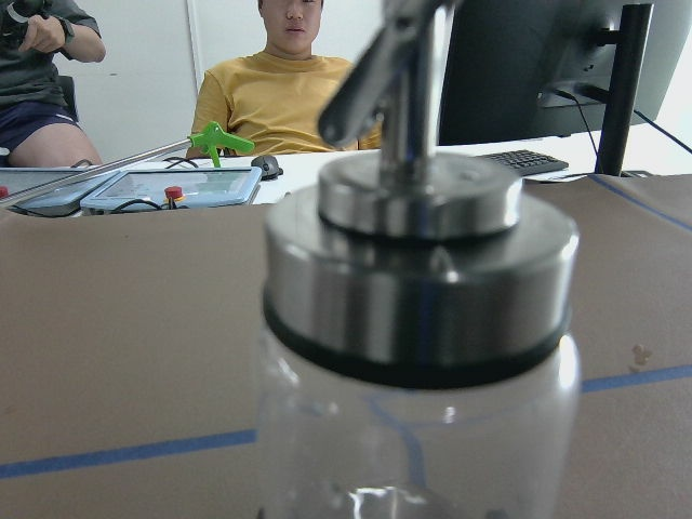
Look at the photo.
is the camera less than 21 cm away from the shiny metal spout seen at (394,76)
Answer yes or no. No.
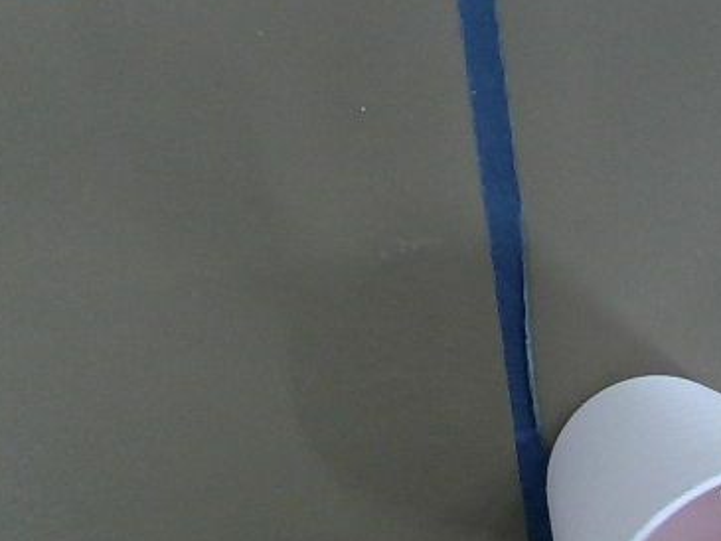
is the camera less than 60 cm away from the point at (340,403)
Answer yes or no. Yes.
